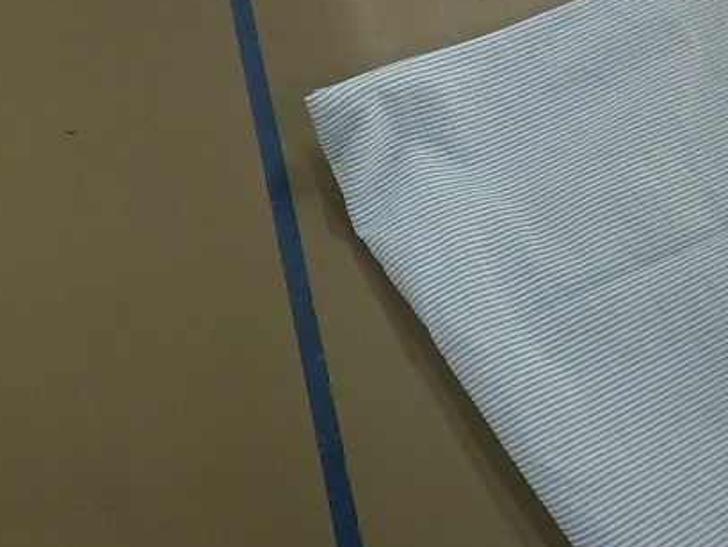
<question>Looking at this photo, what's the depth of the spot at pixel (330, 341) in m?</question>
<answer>0.349 metres</answer>
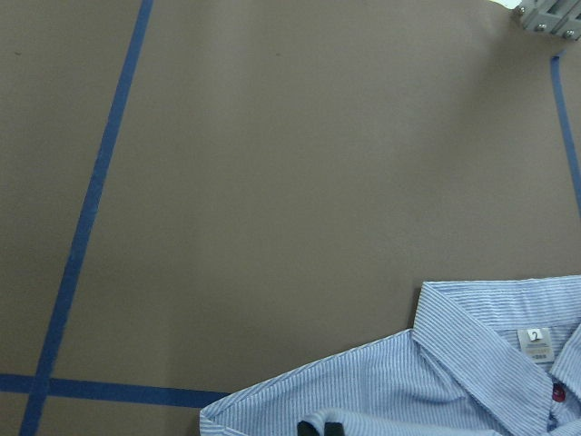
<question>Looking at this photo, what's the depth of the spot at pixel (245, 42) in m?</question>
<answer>0.321 metres</answer>
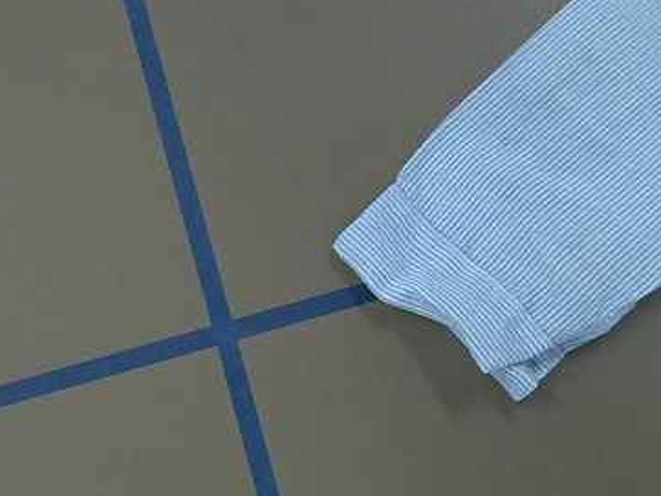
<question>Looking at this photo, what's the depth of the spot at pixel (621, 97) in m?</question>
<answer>0.431 metres</answer>
